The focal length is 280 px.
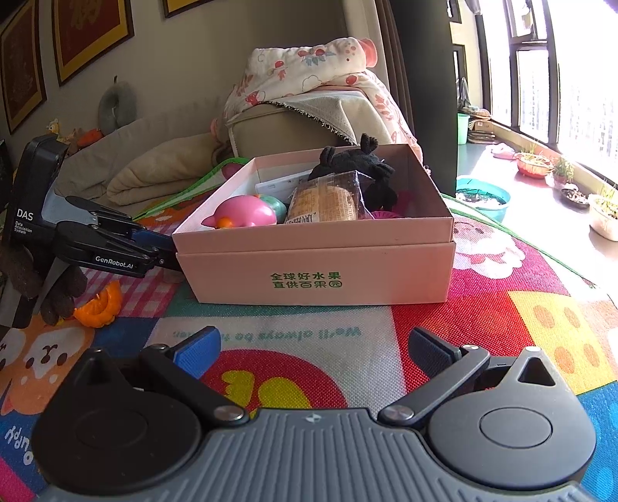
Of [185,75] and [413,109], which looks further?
[185,75]

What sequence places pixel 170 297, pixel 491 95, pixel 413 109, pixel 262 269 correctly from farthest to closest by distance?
pixel 491 95
pixel 413 109
pixel 170 297
pixel 262 269

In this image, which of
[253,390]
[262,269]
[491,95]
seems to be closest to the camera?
[253,390]

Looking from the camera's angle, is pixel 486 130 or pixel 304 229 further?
pixel 486 130

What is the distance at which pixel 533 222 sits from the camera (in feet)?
3.940

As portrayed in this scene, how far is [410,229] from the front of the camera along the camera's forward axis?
0.542 ft

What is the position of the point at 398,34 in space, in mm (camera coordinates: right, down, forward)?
(269, -712, 672)

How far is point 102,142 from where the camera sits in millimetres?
1079

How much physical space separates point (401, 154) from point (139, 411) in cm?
34.0

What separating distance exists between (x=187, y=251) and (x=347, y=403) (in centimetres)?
15.1

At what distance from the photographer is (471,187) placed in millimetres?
1321

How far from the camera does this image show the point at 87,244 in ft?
0.537

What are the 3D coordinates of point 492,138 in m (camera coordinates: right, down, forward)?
(1.944, -1.323, 2.490)

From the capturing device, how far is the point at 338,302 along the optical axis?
0.203m

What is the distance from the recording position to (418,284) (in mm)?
184

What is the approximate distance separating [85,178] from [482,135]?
346.6cm

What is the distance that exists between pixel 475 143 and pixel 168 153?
2904mm

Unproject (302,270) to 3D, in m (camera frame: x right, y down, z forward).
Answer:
(-0.007, 0.007, 0.192)

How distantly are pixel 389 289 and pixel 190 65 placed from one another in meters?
1.429

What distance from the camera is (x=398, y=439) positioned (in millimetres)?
47

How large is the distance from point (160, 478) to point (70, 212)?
0.905 feet

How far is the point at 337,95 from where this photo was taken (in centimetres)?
40.2

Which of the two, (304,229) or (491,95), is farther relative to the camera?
(491,95)
